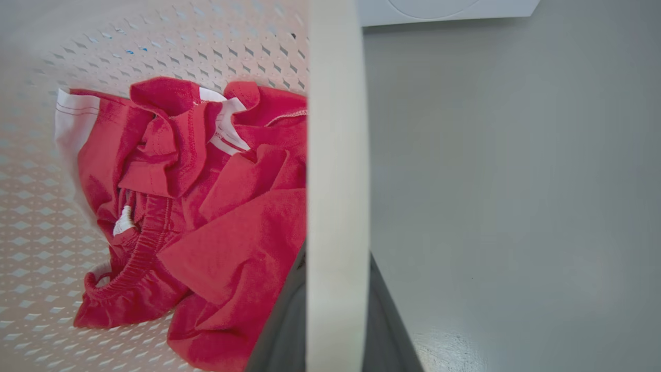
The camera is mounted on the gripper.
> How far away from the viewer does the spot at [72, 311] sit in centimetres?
The spot at [72, 311] lies at roughly 18.6 centimeters from the camera.
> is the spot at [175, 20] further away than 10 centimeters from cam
yes
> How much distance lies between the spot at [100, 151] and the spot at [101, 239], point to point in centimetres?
Measured in 3D, the distance from the spot at [100, 151] to the spot at [101, 239] is 7.5 centimeters.
